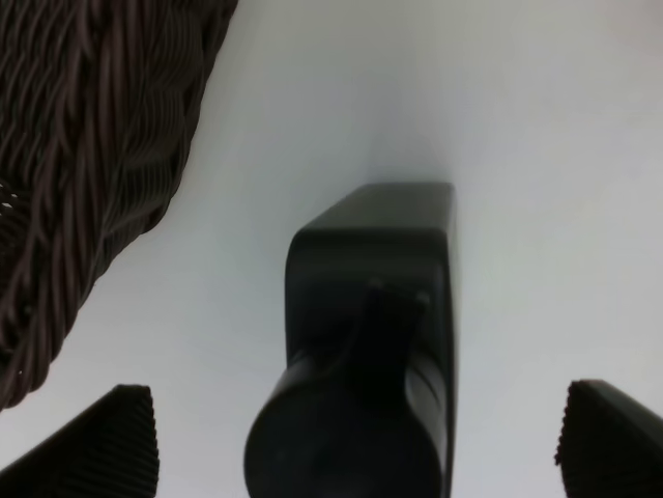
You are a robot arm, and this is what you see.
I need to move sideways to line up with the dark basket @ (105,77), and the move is 5 centimeters left.
